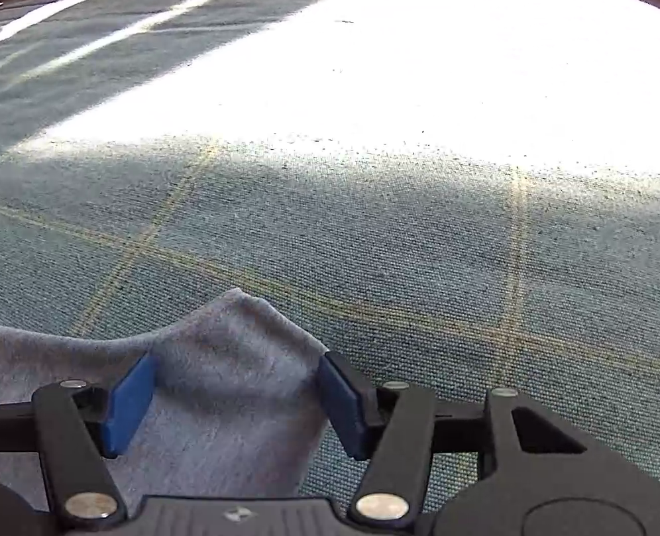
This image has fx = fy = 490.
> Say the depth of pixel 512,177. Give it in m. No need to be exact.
approx. 0.22 m
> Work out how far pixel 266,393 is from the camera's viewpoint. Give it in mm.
approx. 132 mm
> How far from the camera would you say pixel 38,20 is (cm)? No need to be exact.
approx. 48 cm
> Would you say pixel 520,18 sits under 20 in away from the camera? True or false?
true
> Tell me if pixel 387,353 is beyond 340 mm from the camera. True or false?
false
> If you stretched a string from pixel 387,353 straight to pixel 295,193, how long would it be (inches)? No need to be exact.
approx. 4 in
